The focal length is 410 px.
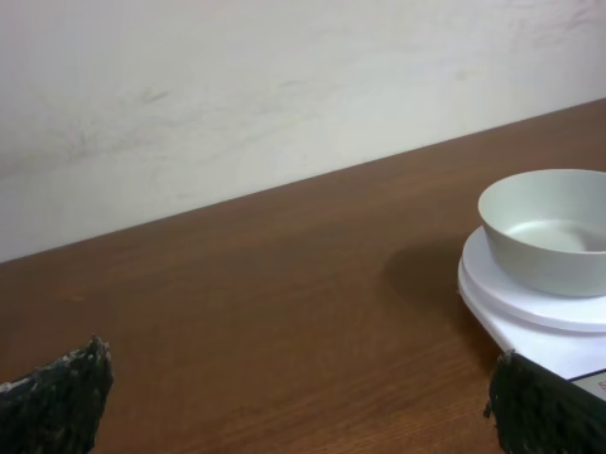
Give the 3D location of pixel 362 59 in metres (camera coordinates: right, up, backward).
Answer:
(0.085, 0.238, -0.580)

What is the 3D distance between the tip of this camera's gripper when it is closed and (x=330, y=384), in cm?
22.0

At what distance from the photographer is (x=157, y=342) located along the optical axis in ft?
1.24

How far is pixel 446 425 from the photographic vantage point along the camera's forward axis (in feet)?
0.83

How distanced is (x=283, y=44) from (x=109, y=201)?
328 mm

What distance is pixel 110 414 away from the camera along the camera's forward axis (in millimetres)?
314

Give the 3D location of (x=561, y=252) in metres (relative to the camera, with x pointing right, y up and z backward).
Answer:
(0.157, -0.016, -0.246)

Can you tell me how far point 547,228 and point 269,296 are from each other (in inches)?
10.00

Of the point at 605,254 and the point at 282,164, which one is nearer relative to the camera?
the point at 605,254

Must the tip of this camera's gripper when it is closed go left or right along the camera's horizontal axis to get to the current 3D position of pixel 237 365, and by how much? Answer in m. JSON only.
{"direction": "left", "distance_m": 0.053}

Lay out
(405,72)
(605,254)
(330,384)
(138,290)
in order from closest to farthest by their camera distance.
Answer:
1. (605,254)
2. (330,384)
3. (138,290)
4. (405,72)

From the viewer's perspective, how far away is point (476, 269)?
31.8 cm

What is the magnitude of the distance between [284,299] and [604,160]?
0.44 meters

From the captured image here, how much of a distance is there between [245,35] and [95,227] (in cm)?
34.6

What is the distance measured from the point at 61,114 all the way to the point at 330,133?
363 mm

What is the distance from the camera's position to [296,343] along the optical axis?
0.34 meters

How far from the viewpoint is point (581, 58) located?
0.65 m

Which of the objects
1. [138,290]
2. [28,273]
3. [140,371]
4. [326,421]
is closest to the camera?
[326,421]

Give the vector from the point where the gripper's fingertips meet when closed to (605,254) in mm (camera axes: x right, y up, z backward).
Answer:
(177, 18, -141)

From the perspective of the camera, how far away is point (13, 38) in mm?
484

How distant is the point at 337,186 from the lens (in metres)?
0.59

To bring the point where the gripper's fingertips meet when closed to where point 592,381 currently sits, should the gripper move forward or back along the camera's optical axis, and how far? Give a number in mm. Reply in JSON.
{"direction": "forward", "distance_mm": 142}

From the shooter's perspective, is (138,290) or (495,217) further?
(138,290)

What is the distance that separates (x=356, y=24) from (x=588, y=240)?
0.41 metres

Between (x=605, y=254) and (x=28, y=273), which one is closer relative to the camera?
(x=605, y=254)

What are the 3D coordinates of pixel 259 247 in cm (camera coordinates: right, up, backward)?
(-5.1, -2.5, -48.8)

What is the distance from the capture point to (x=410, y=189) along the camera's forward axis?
540mm
